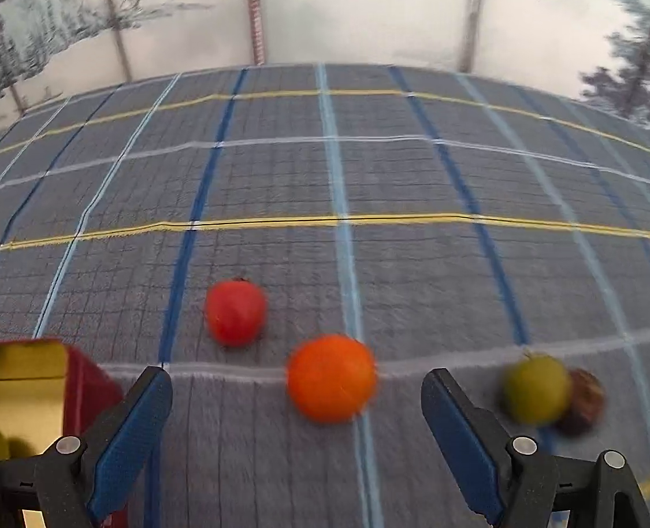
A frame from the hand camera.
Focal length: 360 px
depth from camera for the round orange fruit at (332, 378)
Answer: about 0.143 metres
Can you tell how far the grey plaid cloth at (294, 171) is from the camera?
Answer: about 0.277 metres
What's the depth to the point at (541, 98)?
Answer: about 0.441 metres
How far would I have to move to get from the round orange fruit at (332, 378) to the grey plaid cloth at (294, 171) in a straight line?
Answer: about 0.183 metres
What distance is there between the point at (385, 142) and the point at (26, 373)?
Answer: about 0.333 metres
